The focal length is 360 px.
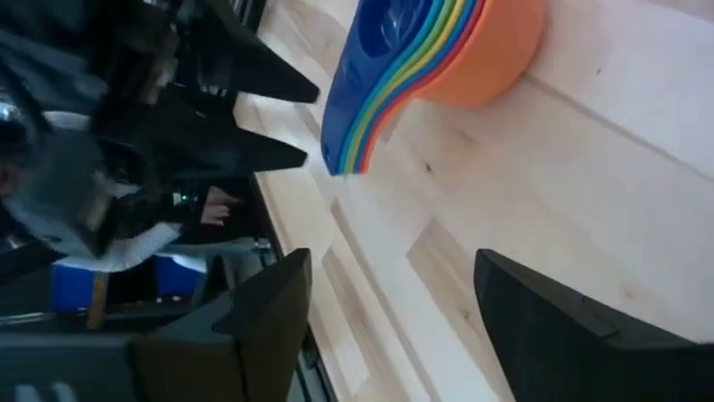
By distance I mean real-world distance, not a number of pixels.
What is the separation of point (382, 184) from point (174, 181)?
0.15 m

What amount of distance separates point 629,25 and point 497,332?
14.7 cm

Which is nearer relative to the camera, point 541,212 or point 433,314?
point 541,212

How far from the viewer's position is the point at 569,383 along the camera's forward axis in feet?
0.22

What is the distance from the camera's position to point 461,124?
0.726 feet

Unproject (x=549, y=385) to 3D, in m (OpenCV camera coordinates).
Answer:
(0.038, 0.037, 0.073)

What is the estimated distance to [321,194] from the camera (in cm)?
35.4

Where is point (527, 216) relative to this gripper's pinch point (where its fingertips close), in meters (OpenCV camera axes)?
(0.073, -0.013, 0.073)

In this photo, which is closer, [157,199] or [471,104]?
[157,199]

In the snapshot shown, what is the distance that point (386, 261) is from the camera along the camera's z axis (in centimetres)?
26.6

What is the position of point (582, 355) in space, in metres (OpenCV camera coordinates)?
(0.039, 0.027, 0.063)

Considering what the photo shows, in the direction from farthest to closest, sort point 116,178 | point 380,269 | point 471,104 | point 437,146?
point 380,269
point 437,146
point 471,104
point 116,178

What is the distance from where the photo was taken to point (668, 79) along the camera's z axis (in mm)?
140

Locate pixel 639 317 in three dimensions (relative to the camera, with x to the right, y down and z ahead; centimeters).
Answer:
(10.9, 4.4, 14.0)

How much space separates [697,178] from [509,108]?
8.8 cm

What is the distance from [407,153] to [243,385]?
0.21 metres

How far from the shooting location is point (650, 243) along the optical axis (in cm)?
13.9

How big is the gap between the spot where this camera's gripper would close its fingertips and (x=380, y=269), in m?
0.17

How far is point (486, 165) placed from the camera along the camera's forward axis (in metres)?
0.20

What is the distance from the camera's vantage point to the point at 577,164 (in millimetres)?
164

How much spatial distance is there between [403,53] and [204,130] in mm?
97

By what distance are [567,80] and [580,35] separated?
0.83 inches

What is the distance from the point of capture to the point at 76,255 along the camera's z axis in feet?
0.47

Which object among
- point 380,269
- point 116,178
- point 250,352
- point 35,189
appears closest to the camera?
point 250,352

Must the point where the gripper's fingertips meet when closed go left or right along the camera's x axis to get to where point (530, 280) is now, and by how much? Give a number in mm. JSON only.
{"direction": "right", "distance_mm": 28}

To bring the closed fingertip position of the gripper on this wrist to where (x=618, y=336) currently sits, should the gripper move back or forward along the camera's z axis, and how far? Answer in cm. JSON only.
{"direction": "back", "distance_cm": 5.0}

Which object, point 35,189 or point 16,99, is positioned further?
point 16,99
